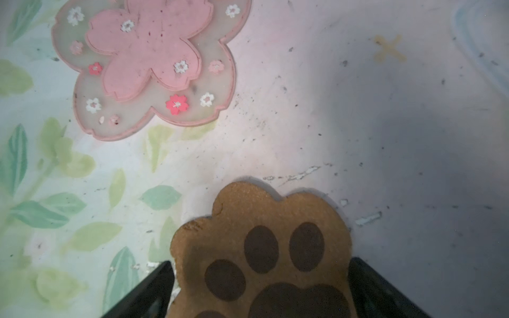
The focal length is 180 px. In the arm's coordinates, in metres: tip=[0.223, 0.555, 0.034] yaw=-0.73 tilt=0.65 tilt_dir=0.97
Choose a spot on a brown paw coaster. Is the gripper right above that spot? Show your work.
Brown paw coaster: at (262, 248)
Spot straight below the gripper: (258, 261)
Gap right in the image: about 0.002 m
Gap up in the image: about 0.007 m
Image right, in the arm's axes = (cos(yaw), sin(yaw)) = (cos(-0.73), sin(-0.73)) = (0.745, -0.667)
Image up, in the arm's axes = (-sin(yaw), cos(yaw)) = (0.667, 0.745)
Move = gap right * image right + gap up * image up = 0.002 * (0.745, -0.667) + 0.007 * (0.667, 0.745) = (0.006, 0.004) m
Target = tip + move = (0.223, 0.555) + (0.006, 0.004) = (0.229, 0.559) m
Length of the move = sqrt(0.006^2 + 0.004^2) = 0.007 m
Lined up (within 0.02 m)? 0.007 < 0.02, so yes
